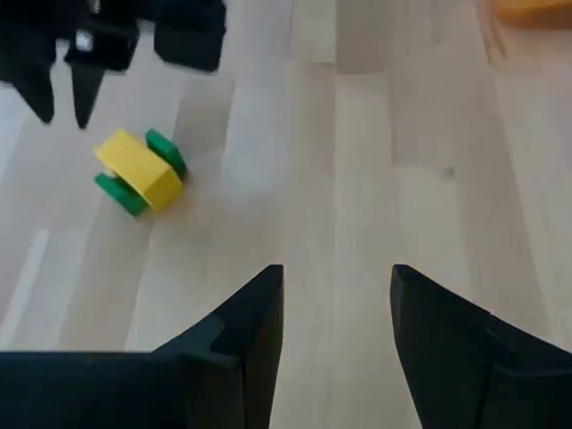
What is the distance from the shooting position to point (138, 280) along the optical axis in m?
0.282

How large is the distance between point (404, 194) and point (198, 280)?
0.169 meters

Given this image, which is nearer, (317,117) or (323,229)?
(323,229)

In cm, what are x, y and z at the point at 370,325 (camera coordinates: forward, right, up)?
(25.8, 5.6, -7.5)

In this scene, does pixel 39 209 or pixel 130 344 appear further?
pixel 39 209

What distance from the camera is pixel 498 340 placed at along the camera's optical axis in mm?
63

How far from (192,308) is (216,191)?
0.307ft

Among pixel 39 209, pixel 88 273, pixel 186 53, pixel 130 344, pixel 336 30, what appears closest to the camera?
pixel 186 53

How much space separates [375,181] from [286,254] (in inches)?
3.63

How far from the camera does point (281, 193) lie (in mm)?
306

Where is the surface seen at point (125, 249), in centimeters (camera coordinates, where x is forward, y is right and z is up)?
(29.3, -12.2, -2.7)

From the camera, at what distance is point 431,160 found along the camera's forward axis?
1.019ft

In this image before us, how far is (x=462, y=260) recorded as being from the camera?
273 mm

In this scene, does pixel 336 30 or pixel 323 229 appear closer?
pixel 323 229

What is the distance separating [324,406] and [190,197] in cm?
18.2

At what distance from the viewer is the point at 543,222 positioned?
0.923 feet

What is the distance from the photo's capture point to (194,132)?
337 millimetres

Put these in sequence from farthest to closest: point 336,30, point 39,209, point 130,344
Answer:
point 336,30
point 39,209
point 130,344

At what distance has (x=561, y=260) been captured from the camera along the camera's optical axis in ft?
0.879

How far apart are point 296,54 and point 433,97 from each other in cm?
13.4

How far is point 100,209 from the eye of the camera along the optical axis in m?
0.310

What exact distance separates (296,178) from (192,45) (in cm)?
14.1

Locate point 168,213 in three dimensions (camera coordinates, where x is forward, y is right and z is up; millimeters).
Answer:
(304, -92, 0)
